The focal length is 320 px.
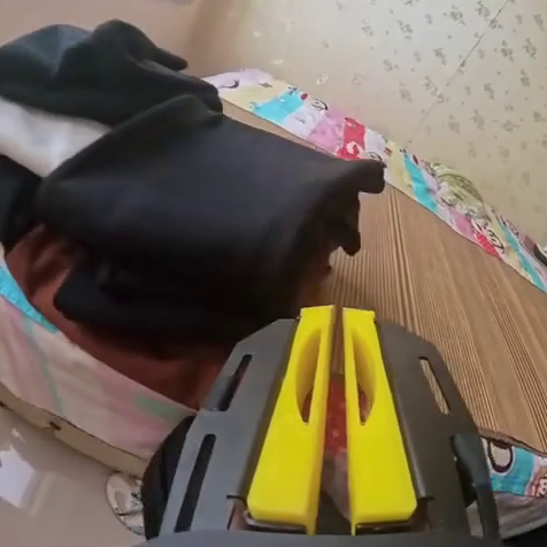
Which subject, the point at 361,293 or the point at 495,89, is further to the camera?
the point at 495,89

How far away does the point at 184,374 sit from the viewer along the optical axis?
314mm

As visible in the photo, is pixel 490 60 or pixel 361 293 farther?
pixel 490 60

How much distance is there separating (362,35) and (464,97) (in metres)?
0.659

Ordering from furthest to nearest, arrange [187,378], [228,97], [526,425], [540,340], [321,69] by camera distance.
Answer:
[321,69] > [228,97] > [540,340] > [526,425] > [187,378]

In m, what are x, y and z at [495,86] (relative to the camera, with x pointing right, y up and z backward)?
(1.171, 1.107, -1.373)

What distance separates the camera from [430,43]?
1.369 metres

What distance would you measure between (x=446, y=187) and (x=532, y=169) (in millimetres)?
737

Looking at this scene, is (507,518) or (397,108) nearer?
(507,518)

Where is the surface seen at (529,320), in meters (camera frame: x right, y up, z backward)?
(0.822, -0.131, -0.821)

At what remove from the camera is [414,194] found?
1.155 m

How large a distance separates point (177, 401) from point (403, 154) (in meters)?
1.726

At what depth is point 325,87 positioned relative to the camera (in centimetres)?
167.5

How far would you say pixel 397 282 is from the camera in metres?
0.635

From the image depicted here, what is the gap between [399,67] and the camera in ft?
4.917

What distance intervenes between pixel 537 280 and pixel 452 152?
0.919 metres

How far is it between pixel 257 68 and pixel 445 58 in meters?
1.034

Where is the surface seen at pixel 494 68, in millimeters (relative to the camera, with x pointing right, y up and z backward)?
(1138, 1196, -1320)

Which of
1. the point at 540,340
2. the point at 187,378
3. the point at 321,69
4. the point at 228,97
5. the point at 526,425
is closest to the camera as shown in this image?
the point at 187,378

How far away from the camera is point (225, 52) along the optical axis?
5.445ft

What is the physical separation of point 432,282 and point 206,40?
6.024 feet

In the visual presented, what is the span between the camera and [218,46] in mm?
1644

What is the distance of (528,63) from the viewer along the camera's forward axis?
1226 millimetres
